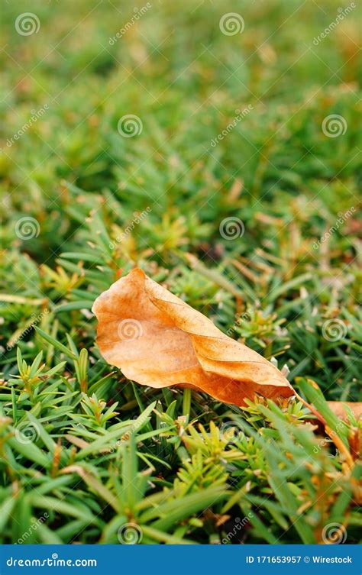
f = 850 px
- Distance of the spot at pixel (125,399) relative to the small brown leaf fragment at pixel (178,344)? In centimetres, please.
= 2.6
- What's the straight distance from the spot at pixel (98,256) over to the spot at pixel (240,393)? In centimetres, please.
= 7.9
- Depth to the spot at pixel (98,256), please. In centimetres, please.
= 31.3
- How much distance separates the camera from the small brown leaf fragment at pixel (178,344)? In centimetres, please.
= 27.9
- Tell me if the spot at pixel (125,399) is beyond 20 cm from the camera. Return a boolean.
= true
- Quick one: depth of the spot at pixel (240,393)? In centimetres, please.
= 27.1
